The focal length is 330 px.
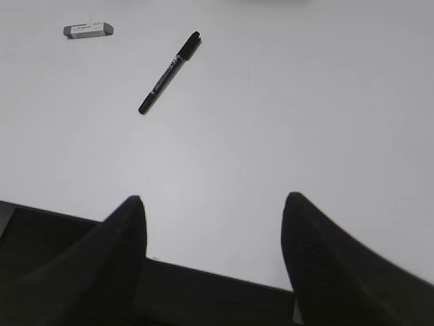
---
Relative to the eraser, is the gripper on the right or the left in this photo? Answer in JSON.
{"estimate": "right"}
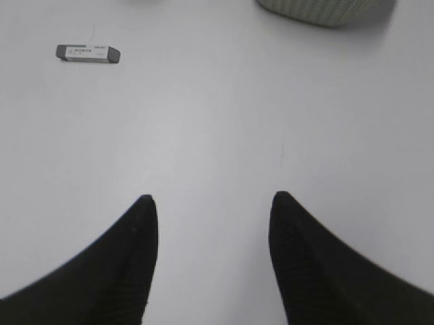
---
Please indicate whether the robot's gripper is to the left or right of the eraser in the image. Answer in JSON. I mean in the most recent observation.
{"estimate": "right"}
